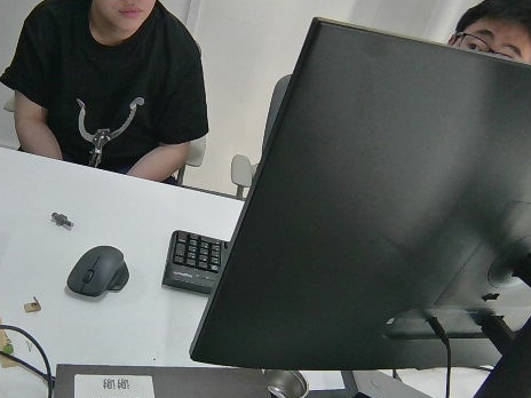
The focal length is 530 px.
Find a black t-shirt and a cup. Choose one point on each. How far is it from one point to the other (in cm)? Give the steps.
Black t-shirt: pixel (61, 68), depth ≈ 130.9 cm
Cup: pixel (287, 385), depth ≈ 63.1 cm
Offset across the image ≈ 73.9 cm
Depth offset = 130.9 - 63.1 = 67.8 cm
Distance = √(offset across the image² + depth offset²) = √(73.9² + 67.8²) = 100.3 cm
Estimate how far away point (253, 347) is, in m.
0.486
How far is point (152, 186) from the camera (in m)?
1.026
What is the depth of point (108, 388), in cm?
53.0
